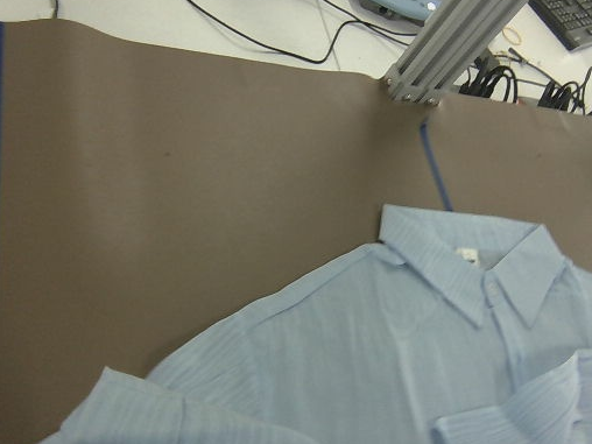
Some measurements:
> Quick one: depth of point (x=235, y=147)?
46.3 centimeters.
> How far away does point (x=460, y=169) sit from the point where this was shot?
57.8 centimeters.
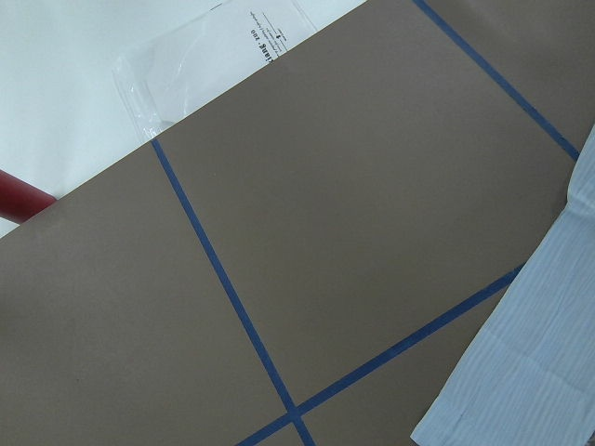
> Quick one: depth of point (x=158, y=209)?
55.9 centimeters.
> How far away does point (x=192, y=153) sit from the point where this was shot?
57.5 centimeters.
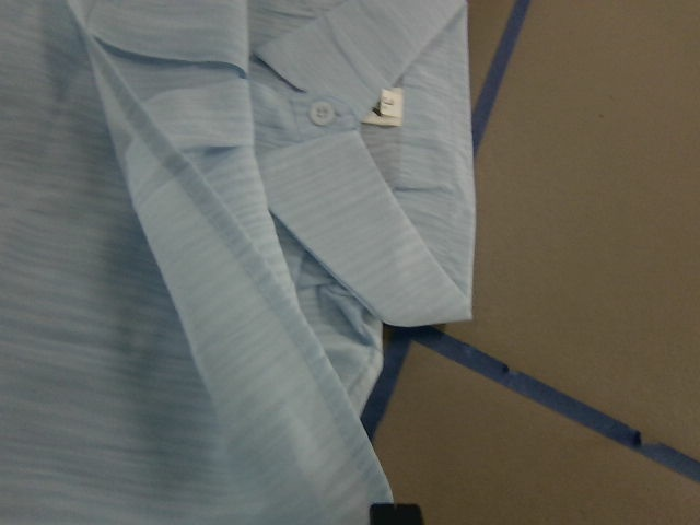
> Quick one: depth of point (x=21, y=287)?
17.4 centimeters.
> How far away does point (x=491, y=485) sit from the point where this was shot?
20.5 centimeters.
